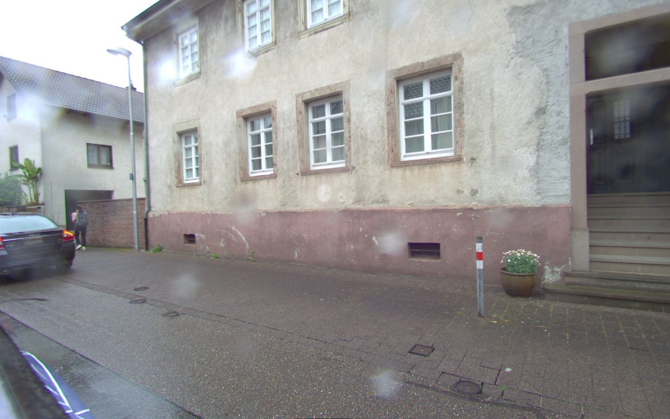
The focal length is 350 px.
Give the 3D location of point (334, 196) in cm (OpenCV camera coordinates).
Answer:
(9, -25, 712)

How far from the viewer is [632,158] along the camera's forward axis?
232 inches

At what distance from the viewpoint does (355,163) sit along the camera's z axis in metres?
6.78

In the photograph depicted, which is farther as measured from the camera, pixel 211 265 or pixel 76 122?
pixel 76 122

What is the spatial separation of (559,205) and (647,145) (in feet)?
8.07

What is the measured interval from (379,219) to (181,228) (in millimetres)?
6378

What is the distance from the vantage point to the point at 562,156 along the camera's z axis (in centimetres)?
490

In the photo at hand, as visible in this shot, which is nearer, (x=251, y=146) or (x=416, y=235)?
(x=416, y=235)

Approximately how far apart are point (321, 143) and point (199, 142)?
12.3 ft

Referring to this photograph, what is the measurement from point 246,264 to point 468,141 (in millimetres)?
5563

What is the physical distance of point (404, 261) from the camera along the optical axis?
20.4 feet

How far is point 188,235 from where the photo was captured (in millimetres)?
9881

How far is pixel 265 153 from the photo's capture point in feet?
27.8

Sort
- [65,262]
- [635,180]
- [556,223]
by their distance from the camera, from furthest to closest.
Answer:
[65,262], [635,180], [556,223]

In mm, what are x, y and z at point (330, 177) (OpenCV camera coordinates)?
(8, -618, 7131)

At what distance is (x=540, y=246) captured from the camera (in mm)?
4952

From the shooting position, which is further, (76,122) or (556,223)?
(76,122)

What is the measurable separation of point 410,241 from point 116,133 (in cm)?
2066

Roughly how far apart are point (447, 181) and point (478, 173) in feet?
1.61

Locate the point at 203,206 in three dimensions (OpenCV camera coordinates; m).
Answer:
(-3.46, -0.04, 9.55)

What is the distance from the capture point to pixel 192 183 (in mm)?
9730

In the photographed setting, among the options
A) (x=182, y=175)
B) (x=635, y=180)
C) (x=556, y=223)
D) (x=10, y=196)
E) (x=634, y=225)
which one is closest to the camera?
(x=556, y=223)

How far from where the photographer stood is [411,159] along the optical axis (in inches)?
240
